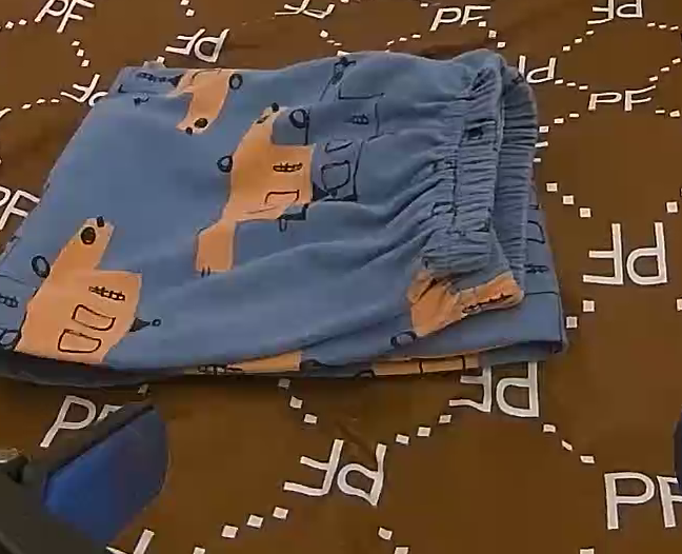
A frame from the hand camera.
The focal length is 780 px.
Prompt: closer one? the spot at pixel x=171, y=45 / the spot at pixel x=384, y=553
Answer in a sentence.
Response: The spot at pixel x=384, y=553 is nearer.

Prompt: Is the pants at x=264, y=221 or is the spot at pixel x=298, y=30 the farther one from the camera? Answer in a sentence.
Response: The spot at pixel x=298, y=30 is further.

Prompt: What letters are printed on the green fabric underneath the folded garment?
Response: The fabric is brown, with the letters PF.

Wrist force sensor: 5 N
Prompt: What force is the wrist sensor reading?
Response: The wrist force sensor reads 5 N.

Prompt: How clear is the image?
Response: The image is a little soft and grainy, but the main shapes and patterns are easy to make out.

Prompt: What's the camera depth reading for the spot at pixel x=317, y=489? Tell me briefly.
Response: About 247 millimetres.

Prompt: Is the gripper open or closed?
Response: The gripper looks open, with a tip showing at the lower left and only a sliver of something dark at the right edge.

